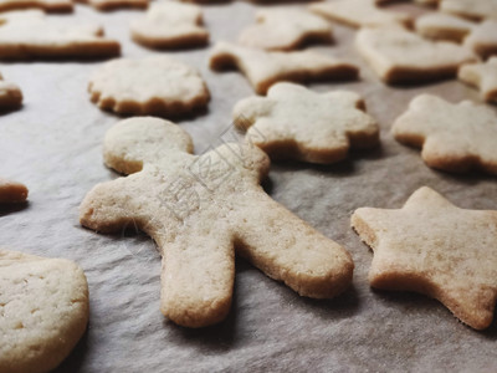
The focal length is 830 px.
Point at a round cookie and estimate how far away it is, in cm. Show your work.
Position in the image: (148, 87)
Opposite edges: (88, 85), (208, 90)
Apparent size = sqrt((208 - 88)^2 + (90 - 85)^2) = 120 px
Real size ≈ 4.4 cm
Distance = focal length * real size / apparent size = 830 * 4.4 / 120 = 30.4 cm
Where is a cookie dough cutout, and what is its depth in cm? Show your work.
Position in the image: (206, 219)
Opposite edges: (104, 159), (336, 294)
Apparent size = sqrt((336 - 104)^2 + (294 - 159)^2) = 268 px
Real size ≈ 7.6 cm
Distance = focal length * real size / apparent size = 830 * 7.6 / 268 = 23.5 cm
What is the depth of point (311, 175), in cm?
27.4
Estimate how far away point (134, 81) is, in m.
0.305
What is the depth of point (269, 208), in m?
0.242
